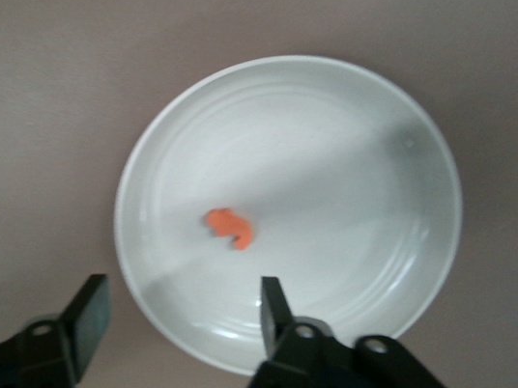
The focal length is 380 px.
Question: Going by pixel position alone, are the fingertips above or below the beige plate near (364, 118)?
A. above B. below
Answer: B

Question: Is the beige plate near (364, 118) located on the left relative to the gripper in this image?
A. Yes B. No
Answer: B

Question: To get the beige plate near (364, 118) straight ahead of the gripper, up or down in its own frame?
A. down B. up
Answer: B

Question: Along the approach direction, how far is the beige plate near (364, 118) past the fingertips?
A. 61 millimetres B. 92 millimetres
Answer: A

